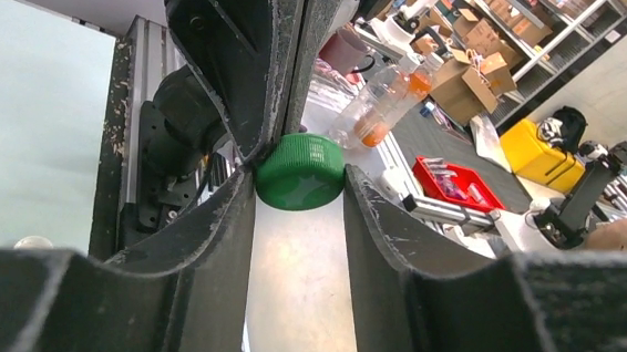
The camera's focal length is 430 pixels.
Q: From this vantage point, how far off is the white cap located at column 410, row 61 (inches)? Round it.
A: 29 inches
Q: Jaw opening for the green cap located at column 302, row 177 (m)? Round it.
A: 0.03 metres
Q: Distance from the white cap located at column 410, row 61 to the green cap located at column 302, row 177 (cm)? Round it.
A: 64 centimetres
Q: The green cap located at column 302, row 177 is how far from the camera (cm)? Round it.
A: 13 centimetres
